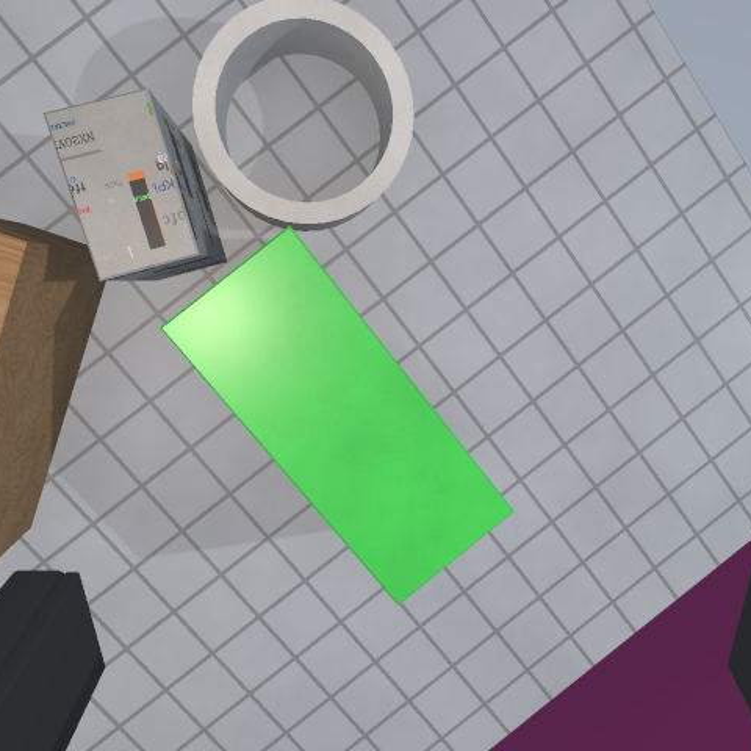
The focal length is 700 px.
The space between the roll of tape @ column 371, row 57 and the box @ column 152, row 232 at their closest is 7 millimetres.
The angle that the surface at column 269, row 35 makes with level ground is 90 deg.
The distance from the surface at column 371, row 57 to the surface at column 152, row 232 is 131 millimetres.
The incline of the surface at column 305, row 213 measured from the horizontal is 0 deg.
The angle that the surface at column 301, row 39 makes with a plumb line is 0 deg.
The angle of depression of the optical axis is 80 deg.
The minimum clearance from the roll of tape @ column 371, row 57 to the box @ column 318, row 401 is 5 millimetres.
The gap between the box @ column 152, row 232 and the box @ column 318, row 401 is 11 millimetres.
